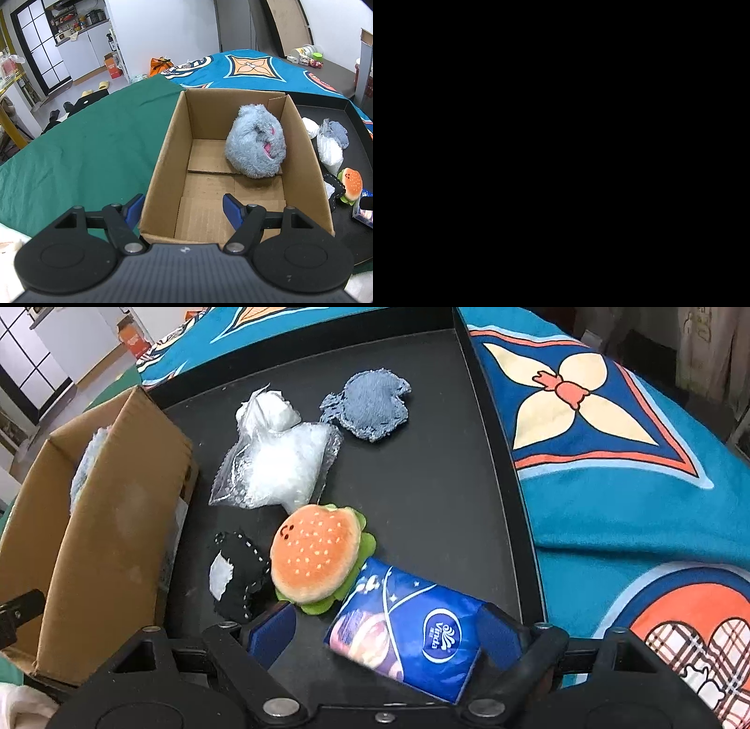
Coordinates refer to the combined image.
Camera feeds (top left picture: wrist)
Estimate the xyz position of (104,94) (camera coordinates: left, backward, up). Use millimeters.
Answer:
(554, -1064, 422)

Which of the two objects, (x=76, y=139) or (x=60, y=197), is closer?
(x=60, y=197)

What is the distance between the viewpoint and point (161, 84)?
1.624 ft

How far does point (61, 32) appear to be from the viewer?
1548 mm

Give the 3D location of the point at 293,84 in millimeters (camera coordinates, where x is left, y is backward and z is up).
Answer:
(-307, -387, 200)

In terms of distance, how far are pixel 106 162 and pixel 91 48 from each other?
2.448 m

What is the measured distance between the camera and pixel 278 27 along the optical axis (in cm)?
53.1

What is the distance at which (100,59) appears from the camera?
2.028 m

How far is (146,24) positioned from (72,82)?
1.939 metres

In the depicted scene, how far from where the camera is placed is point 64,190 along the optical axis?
0.301 metres

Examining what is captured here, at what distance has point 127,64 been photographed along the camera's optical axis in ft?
4.370

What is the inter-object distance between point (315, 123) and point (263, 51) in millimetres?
573

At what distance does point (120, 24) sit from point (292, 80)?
53.30 inches

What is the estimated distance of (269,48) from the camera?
615 millimetres

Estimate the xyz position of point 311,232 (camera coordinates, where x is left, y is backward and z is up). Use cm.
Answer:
(-5.8, -5.7, -3.5)

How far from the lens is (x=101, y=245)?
56 mm

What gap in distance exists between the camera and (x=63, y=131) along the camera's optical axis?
0.450 metres

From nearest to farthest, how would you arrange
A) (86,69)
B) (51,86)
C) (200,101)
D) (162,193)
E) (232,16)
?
1. (162,193)
2. (200,101)
3. (232,16)
4. (86,69)
5. (51,86)

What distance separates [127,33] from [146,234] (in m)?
1.538

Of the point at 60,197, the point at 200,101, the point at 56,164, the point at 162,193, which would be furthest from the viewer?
the point at 56,164

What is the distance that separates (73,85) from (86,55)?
0.561 metres

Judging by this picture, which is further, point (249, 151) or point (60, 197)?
point (60, 197)

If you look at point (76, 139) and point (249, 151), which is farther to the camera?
point (76, 139)
